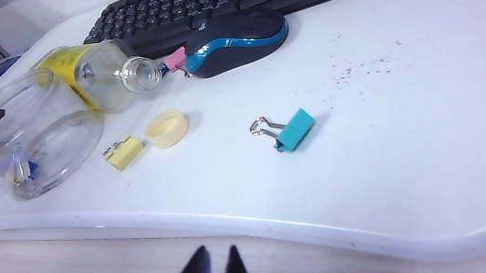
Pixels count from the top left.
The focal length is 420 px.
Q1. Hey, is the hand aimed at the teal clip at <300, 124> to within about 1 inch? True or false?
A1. False.

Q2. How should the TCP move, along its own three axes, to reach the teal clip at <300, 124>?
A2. Right by 30 mm; down by 66 mm; forward by 139 mm.

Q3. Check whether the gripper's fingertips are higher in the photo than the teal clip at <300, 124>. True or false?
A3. False.

